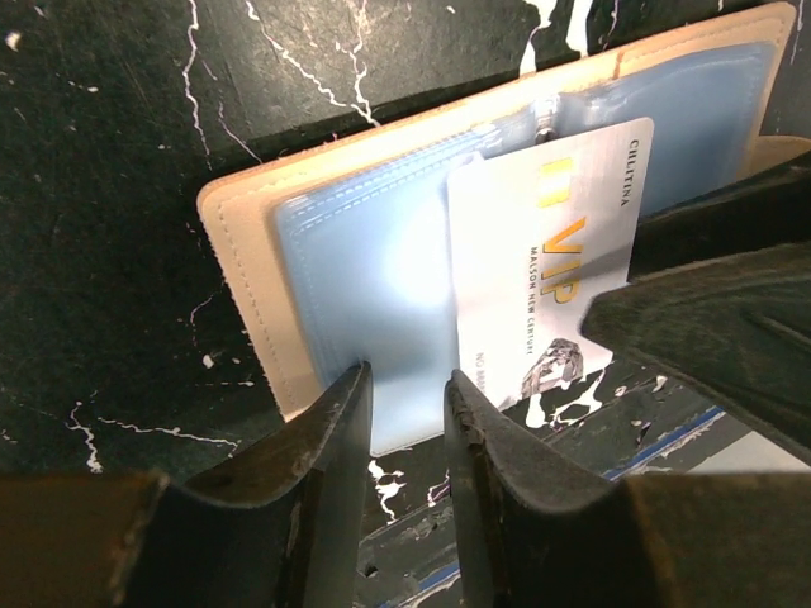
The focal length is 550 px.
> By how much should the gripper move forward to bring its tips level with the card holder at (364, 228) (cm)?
about 0.9 centimetres
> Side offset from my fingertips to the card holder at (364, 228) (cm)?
left 0.8 centimetres
